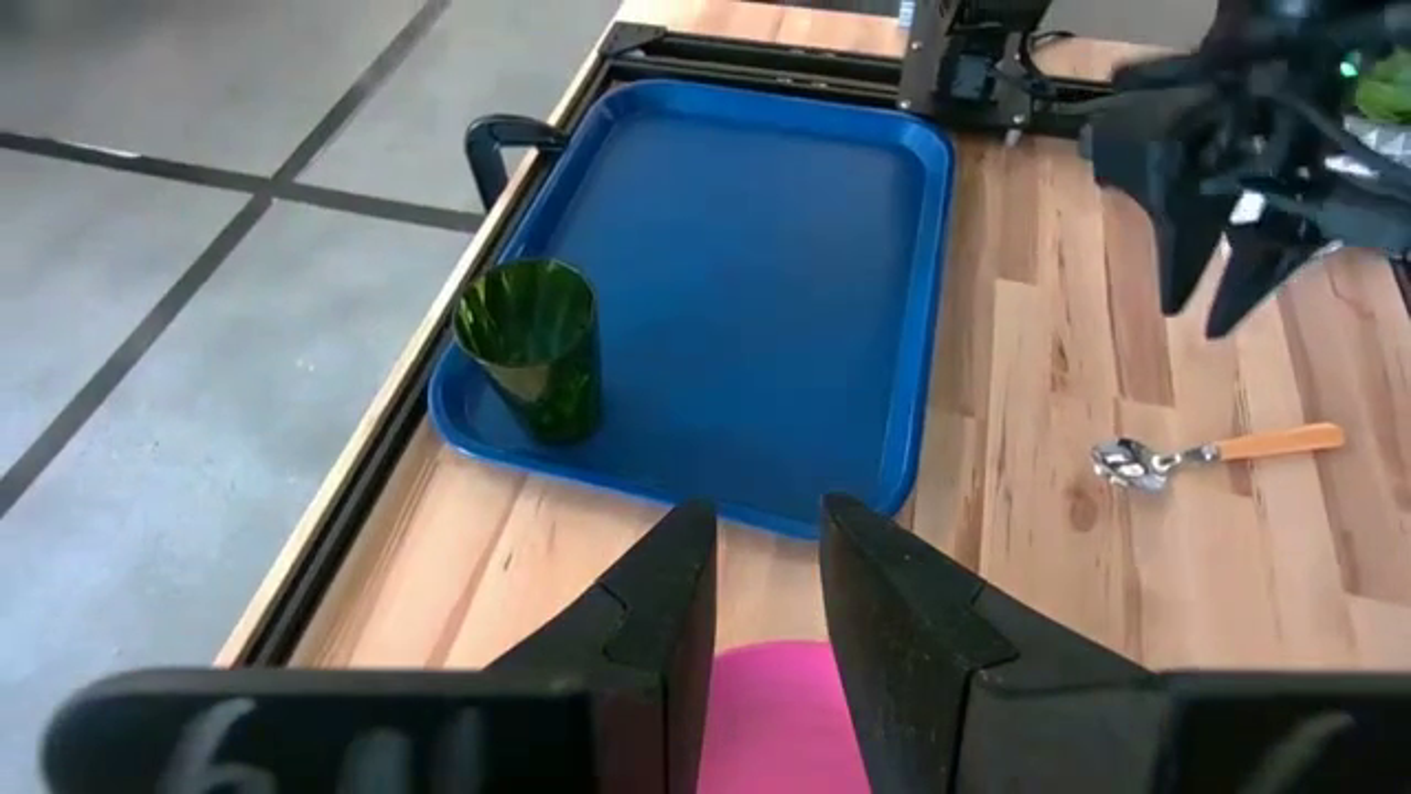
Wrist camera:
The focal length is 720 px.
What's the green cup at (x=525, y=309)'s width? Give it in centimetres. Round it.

8

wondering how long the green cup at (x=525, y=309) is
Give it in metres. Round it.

0.12

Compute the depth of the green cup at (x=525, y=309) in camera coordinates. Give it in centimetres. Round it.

48

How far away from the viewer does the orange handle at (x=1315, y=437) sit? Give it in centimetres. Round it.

50

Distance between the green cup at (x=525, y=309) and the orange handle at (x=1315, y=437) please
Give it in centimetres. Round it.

56

